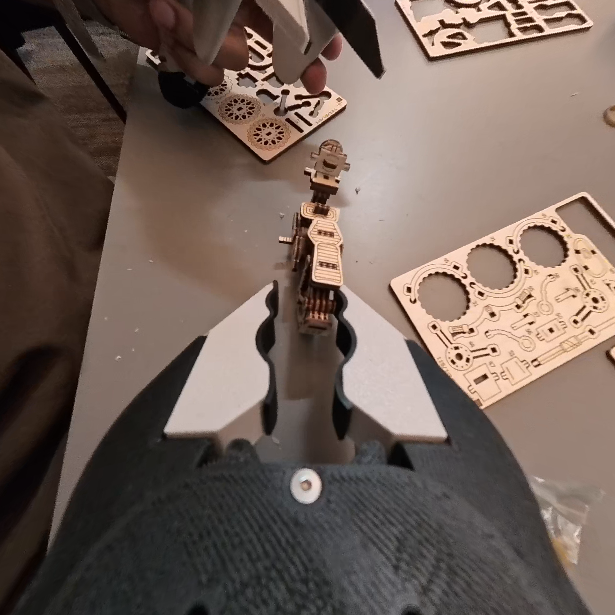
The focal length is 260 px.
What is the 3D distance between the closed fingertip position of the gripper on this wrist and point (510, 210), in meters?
0.162

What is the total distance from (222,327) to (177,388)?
29mm

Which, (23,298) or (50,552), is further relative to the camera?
(23,298)

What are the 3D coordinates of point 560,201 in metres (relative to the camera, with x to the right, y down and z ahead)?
(0.187, -0.078, 0.190)

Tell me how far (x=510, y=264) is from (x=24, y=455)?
0.313m

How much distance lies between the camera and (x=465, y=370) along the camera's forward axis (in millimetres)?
153

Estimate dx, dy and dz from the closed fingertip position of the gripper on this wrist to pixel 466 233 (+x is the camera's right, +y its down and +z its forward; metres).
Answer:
(0.113, -0.038, 0.030)

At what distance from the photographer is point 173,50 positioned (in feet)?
0.563

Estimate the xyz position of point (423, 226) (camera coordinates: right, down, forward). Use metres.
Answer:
(0.083, -0.058, 0.184)

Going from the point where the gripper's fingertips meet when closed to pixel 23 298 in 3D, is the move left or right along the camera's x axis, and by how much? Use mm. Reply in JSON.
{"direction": "left", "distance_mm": 161}

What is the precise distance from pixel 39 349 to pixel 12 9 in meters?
0.269

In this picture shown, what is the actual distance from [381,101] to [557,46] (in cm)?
18.2

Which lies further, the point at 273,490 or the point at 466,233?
the point at 466,233

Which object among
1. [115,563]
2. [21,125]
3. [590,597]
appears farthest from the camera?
[21,125]

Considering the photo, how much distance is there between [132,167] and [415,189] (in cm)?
21.6

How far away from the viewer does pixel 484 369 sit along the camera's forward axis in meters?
0.153

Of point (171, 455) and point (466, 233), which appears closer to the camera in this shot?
point (171, 455)

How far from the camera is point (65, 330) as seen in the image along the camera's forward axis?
156mm

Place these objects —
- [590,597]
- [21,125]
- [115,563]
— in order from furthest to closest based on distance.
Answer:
[21,125] → [590,597] → [115,563]

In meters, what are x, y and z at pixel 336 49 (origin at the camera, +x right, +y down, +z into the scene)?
(0.019, -0.172, 0.172)

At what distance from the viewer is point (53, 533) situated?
0.130 meters

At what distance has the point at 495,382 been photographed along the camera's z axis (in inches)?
5.94

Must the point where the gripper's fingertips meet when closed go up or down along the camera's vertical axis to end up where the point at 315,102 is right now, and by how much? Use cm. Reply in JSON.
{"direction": "up", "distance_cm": 15.6}

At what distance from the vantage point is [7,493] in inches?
5.31

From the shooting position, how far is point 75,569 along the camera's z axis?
43mm

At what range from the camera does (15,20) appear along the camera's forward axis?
207 millimetres

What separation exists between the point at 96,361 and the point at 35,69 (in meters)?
1.942
